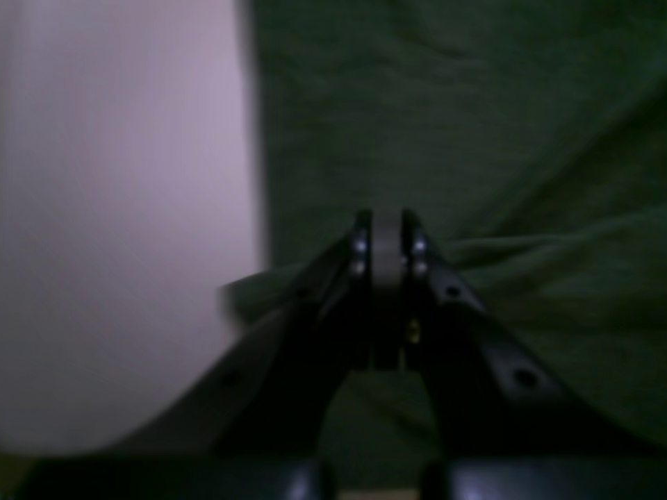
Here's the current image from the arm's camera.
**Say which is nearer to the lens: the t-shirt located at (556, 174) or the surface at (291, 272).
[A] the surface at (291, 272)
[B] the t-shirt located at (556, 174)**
B

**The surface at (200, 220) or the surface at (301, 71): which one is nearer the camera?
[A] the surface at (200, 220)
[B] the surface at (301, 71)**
B

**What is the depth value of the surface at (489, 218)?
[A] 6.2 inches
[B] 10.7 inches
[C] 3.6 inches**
A

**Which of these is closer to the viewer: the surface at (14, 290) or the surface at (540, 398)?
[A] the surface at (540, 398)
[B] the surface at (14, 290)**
A

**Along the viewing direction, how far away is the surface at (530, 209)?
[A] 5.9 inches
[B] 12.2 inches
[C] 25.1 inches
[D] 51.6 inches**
A

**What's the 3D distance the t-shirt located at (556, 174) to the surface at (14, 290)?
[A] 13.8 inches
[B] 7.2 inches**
A

